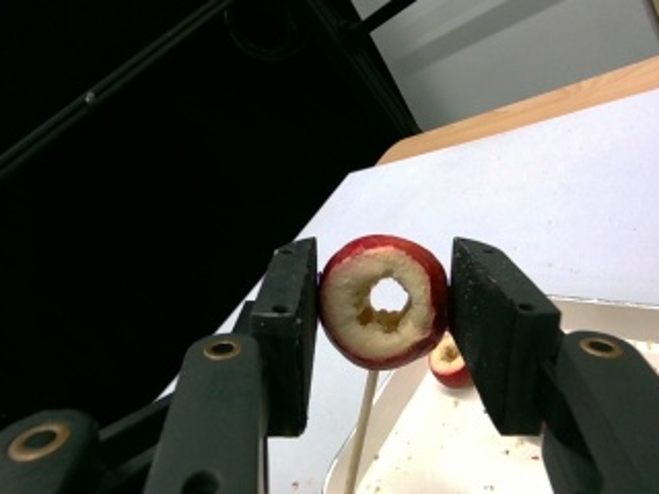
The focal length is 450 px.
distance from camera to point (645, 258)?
22.2 centimetres
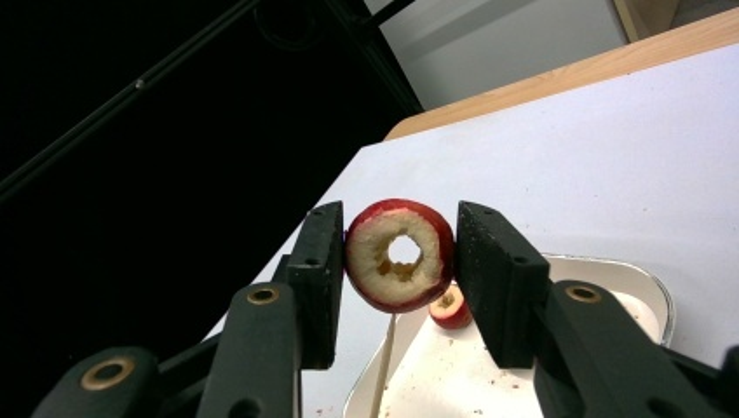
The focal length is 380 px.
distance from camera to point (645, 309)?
18.1 centimetres
